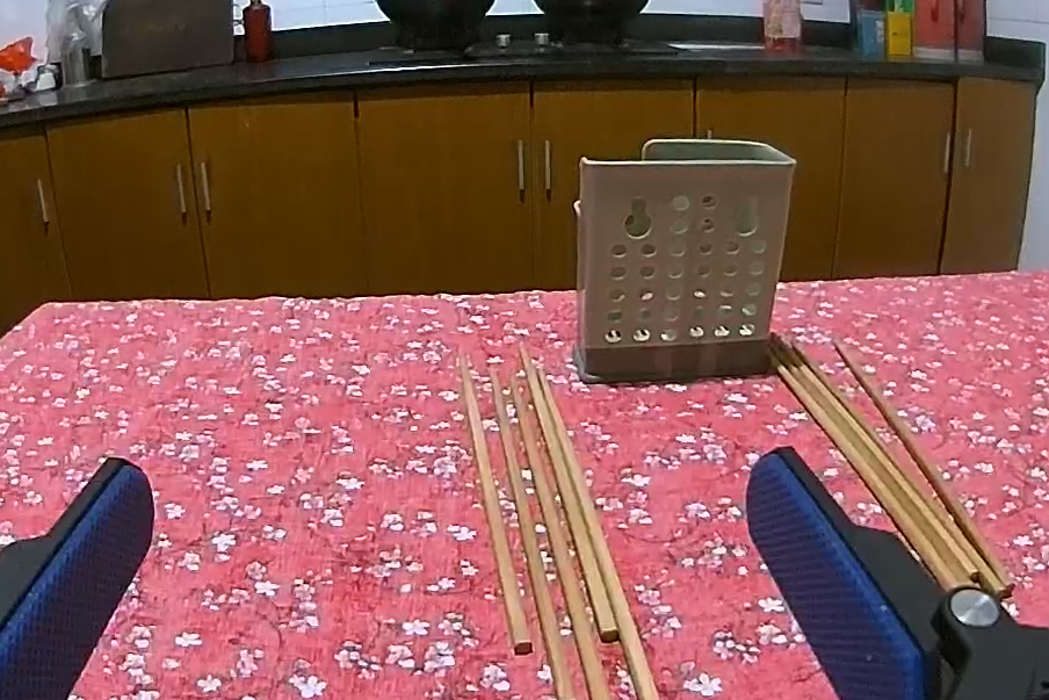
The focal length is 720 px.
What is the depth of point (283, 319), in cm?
56.2
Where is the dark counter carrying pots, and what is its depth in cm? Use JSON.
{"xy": [298, 73], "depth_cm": 156.0}
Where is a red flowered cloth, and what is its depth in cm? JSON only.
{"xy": [268, 428], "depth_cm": 40.9}
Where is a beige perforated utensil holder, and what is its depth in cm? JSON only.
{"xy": [687, 258], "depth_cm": 42.0}
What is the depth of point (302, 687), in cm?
22.7
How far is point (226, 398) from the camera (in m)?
0.44
